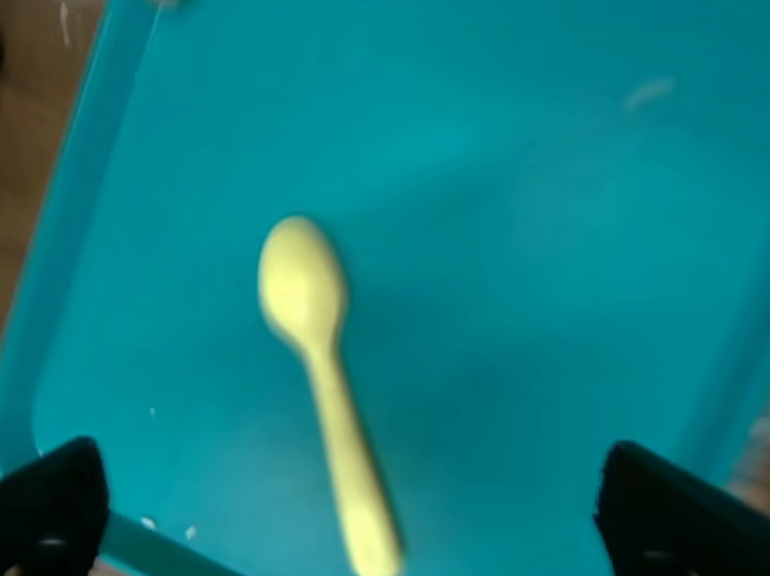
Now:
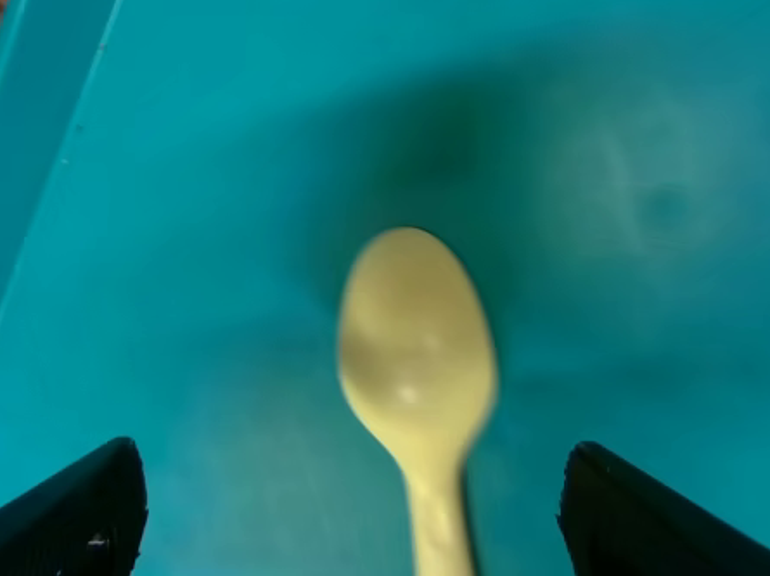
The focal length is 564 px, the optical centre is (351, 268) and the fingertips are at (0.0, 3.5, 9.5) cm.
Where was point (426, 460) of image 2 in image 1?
[314, 328]
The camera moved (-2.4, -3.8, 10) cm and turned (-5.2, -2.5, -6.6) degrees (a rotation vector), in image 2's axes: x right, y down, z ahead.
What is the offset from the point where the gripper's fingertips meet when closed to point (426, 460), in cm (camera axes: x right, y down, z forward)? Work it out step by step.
In image 1: (314, 328)
Lens distortion: small
Corrected for the turn = (314, 328) rotated by (5.2, 2.5, 6.6) degrees = (335, 273)
Disparity in y = 273 - 460 = -187 px
Pixels from centre = 273 - 268 = 5 px
Depth = (focal length × move down - pixels from centre × move ahead) / disparity = (564 × (-3.8) - 5 × 10) / (-187) = (-2143.2 - 50) / (-187) = -2193.2 / (-187) = 11.7 cm
Right of the camera = (x - centre x) × depth / focal length = (426 - 351) × 11.7 / 564 = 1.6 cm
Down from the camera = (y - centre y) × depth / focal length = (460 - 268) × 11.7 / 564 = 4.0 cm
From the fingertips = (right, down, depth) - fingertips = (1.6, 4.0, 11.7) - (0.0, 3.5, 9.5) = (1.6, 0.5, 2.2) cm
Between the fingers? no
